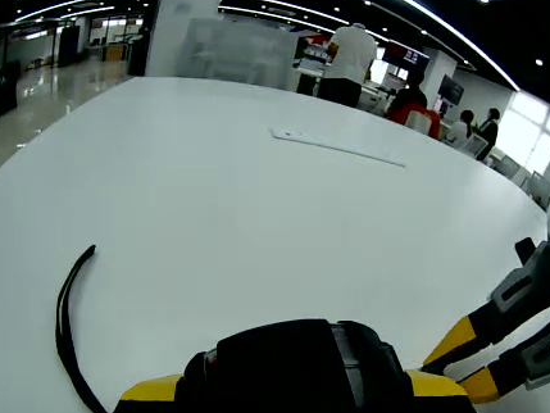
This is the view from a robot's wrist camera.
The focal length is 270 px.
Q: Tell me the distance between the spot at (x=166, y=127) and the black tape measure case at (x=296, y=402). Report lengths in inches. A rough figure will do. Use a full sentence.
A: As the crow flies, the spot at (x=166, y=127) to the black tape measure case at (x=296, y=402) is 17 in.
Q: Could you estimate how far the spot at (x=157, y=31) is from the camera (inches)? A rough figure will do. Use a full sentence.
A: The camera is separated from the spot at (x=157, y=31) by 113 in.
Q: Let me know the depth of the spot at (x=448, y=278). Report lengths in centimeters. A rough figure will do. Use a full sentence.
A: In this image, the depth of the spot at (x=448, y=278) is roughly 25 cm.
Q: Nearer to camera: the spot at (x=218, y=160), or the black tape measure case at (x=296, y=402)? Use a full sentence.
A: Weighing the spot at (x=218, y=160) against the black tape measure case at (x=296, y=402) for camera distance, the nearer is the black tape measure case at (x=296, y=402).
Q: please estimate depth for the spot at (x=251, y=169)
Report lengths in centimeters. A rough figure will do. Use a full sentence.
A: Along the camera's viewing axis, the spot at (x=251, y=169) is 34 cm out.
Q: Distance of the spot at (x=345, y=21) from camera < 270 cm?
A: No.
